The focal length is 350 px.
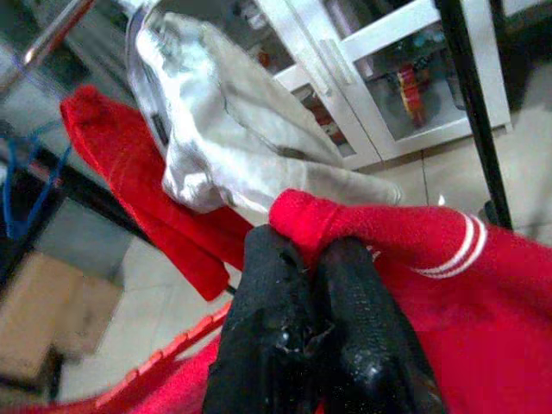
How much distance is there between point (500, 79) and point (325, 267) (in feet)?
3.107

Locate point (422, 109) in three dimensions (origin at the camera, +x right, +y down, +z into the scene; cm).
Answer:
(38.6, -24.8, 91.7)

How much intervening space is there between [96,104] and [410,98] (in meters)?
0.726

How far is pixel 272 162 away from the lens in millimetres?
377

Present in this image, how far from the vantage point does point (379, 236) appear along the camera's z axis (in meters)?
0.081

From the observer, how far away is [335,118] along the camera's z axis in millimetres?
918

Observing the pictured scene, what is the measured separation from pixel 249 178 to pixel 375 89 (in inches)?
26.45

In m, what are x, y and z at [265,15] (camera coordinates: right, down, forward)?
(-0.026, -0.408, 0.749)

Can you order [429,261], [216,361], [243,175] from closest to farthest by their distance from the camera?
[216,361] → [429,261] → [243,175]

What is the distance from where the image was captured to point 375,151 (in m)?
0.998

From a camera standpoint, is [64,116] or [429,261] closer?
[429,261]

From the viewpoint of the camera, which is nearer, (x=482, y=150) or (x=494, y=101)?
(x=482, y=150)

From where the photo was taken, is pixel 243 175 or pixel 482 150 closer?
pixel 243 175

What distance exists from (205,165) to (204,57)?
0.128m

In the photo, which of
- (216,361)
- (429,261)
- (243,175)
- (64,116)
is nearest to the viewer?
(216,361)

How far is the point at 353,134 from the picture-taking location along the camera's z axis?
3.137 ft

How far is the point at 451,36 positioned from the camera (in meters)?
0.393

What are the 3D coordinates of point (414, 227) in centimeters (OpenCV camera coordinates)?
(3.4, 0.6, 8.5)

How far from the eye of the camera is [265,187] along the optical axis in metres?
0.368

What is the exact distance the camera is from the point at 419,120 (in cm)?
95.2

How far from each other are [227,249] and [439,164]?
754mm

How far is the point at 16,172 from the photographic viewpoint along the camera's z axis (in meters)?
0.557

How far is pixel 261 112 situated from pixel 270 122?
0.016 m
